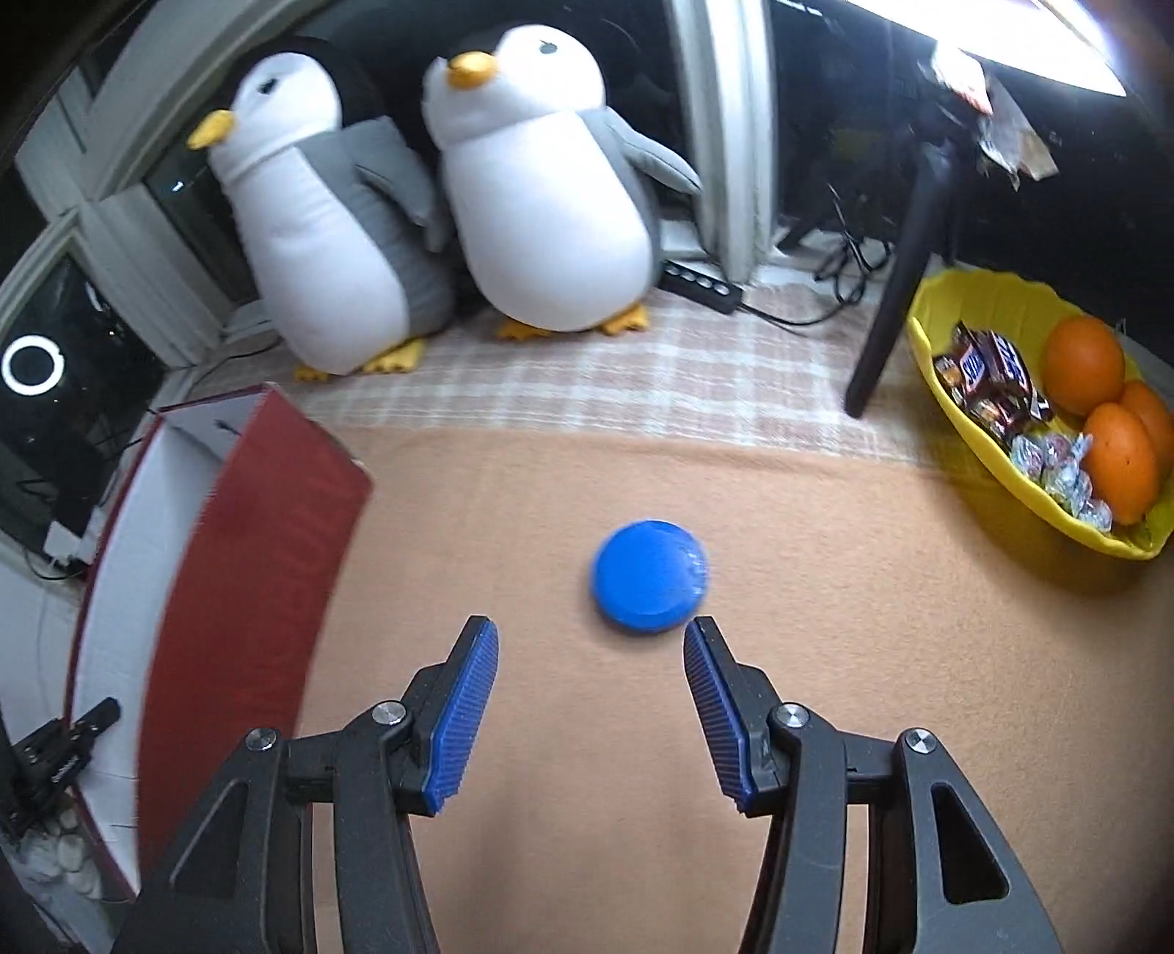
Q1. Exceeds 0.89 inches in width: the blue disc seen at (650, 577)? Yes or no?
A1. yes

Q2. camera to the blue disc seen at (650, 577) distance pls
(in inches)
A2. 7.5

